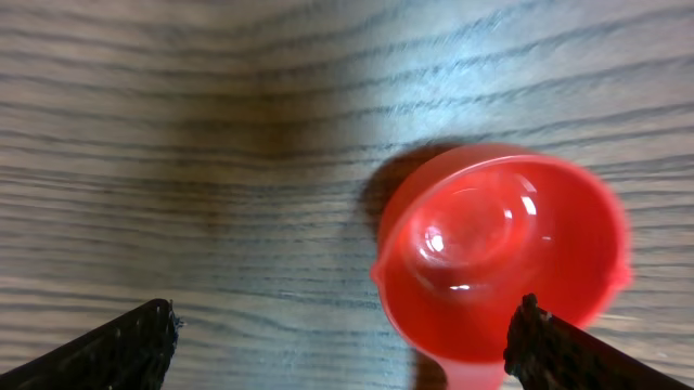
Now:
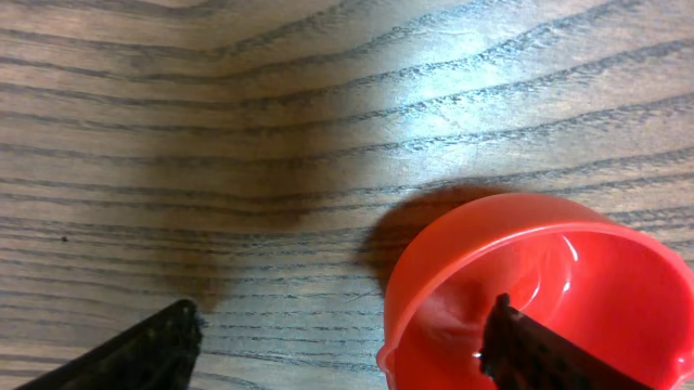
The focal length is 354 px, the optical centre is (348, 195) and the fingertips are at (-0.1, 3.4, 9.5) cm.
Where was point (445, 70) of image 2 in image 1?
[427, 45]
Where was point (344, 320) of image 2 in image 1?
[344, 261]
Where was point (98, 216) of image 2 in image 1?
[137, 171]
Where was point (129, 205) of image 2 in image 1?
[163, 161]
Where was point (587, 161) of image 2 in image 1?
[548, 123]
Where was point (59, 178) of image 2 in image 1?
[104, 138]
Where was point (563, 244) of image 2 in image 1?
[518, 180]
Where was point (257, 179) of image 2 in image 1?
[270, 138]
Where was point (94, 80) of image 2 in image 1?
[136, 55]
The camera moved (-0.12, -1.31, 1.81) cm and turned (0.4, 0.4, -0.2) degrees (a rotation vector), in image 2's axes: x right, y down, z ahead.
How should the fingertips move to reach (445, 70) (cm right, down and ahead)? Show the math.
Same point in image 1: (427, 45)
Lens distortion: small
Corrected for the turn = (427, 45) rotated by (-0.4, -0.4, 0.2) degrees = (425, 48)
Parallax in y = 48 - 70 = -22 px
Pixels from centre = 48 - 195 = -147 px
Depth = (focal length * move down - pixels from centre * move ahead) / parallax = (354 * (-1.31) - (-147) * 1.81) / (-22) = (-463.74 - (-266.07)) / (-22) = -197.67 / (-22) = 9.0 cm
Right of the camera = (x - centre x) * depth / focal length = (445 - 348) * 9.0 / 354 = 2.5 cm
Down from the camera = (y - centre y) * depth / focal length = (70 - 195) * 9.0 / 354 = -3.2 cm
From the fingertips = (right, down, depth) - fingertips = (2.5, -3.2, 9.0) - (-0.1, 3.4, 9.5) = (2.6, -6.6, -0.5) cm
Would the fingertips close on that exact spot? no
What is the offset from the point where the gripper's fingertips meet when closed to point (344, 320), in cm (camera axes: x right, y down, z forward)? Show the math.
Same point in image 1: (344, 261)
Lens distortion: small
Corrected for the turn = (344, 261) rotated by (-0.4, -0.4, 0.2) degrees = (341, 264)
Parallax in y = 264 - 320 = -56 px
Pixels from centre = 264 - 195 = 69 px
Depth = (focal length * move down - pixels from centre * move ahead) / parallax = (354 * (-1.31) - 69 * 1.81) / (-56) = (-463.74 - 124.89) / (-56) = -588.63 / (-56) = 10.5 cm
Right of the camera = (x - centre x) * depth / focal length = (344 - 348) * 10.5 / 354 = -0.1 cm
Down from the camera = (y - centre y) * depth / focal length = (320 - 195) * 10.5 / 354 = 3.7 cm
From the fingertips = (right, down, depth) - fingertips = (-0.1, 3.7, 10.5) - (-0.1, 3.4, 9.5) = (0.0, 0.3, 1.0) cm
Would the fingertips close on that exact spot? maybe
